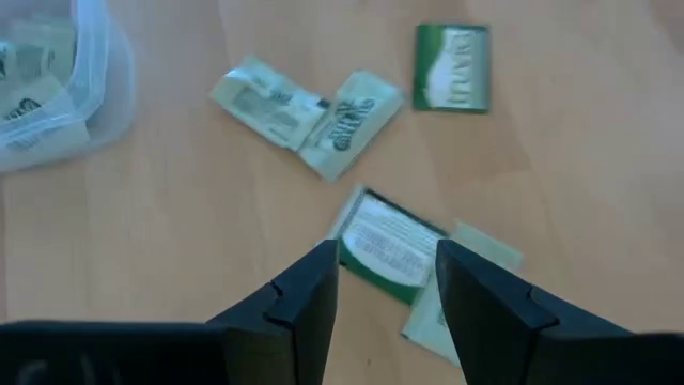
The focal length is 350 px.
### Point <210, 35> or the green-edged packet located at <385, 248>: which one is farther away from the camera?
Point <210, 35>

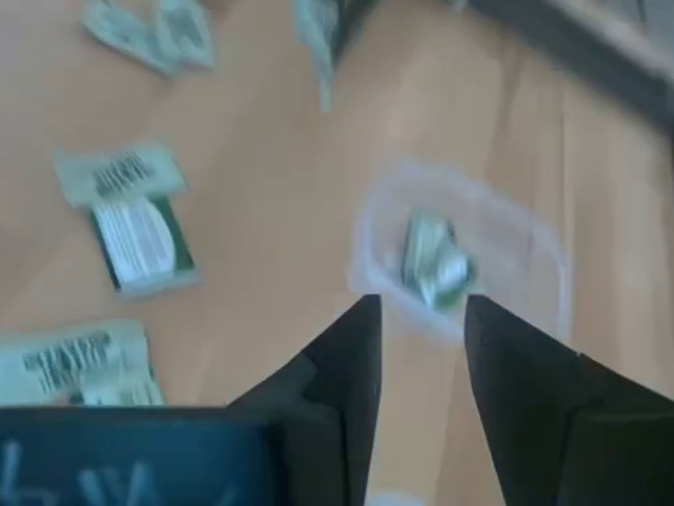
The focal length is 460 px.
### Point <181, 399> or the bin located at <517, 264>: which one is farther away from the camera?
The bin located at <517, 264>

